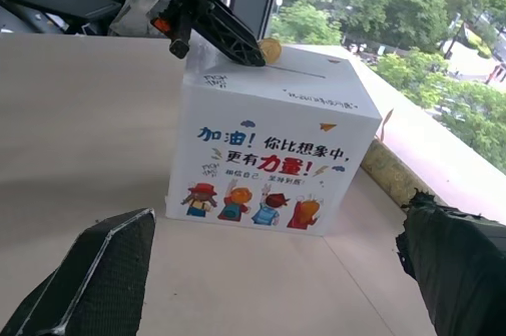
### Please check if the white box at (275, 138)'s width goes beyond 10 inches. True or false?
false

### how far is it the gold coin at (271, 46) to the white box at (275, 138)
3.7 inches

